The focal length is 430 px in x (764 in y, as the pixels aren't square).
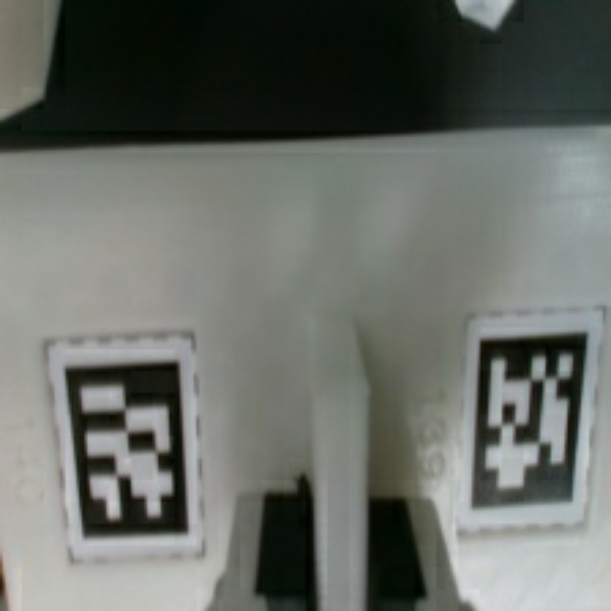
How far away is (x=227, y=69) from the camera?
0.406 feet

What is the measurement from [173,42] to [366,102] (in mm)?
56

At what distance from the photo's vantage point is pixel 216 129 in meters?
0.127

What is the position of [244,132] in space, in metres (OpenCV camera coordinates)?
(-0.019, -0.028, 0.127)

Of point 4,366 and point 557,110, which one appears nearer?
point 4,366

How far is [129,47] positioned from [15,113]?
0.118ft

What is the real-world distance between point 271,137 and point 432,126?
0.048 meters

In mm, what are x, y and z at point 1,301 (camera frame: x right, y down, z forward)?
(-57, 0, 80)

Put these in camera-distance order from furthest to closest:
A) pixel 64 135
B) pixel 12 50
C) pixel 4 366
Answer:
pixel 64 135
pixel 12 50
pixel 4 366

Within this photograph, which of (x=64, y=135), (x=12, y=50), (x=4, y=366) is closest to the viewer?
(x=4, y=366)

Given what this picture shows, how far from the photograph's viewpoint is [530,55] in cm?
12.5

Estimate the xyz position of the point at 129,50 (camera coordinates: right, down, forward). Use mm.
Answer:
(-51, -40, 122)

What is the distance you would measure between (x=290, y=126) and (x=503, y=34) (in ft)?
0.205

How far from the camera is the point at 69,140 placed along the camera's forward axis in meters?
0.127

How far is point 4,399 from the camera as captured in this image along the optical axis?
84 mm

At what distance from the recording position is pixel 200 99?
125 millimetres

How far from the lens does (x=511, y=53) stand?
0.124 m

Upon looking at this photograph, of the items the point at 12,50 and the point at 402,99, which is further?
the point at 402,99

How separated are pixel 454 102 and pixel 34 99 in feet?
0.389

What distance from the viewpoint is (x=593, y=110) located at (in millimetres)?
128

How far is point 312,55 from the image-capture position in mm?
123
